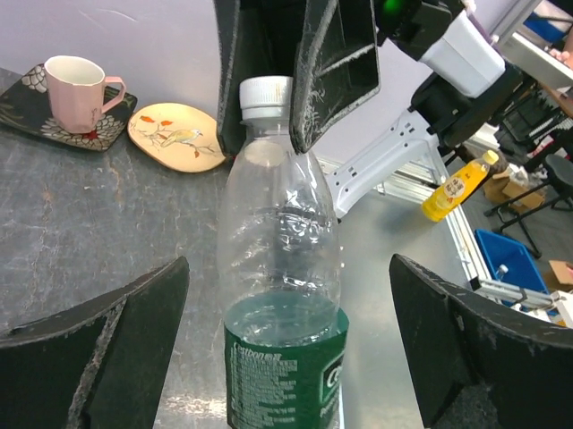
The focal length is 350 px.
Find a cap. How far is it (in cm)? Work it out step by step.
Pixel: (266, 93)
Opposite edges: (240, 97), (290, 97)
Span in pixels = 290 - 240 = 50 px
True span ≈ 2.2 cm
Depth = focal length · true span / span in pixels = 350 · 2.2 / 50 = 15.4 cm
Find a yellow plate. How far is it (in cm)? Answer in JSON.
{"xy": [175, 134], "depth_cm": 72.8}
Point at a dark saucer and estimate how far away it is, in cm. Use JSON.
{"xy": [30, 105], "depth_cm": 61.9}
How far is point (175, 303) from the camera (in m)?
0.133
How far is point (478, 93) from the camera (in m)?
0.444
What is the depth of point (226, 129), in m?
0.161
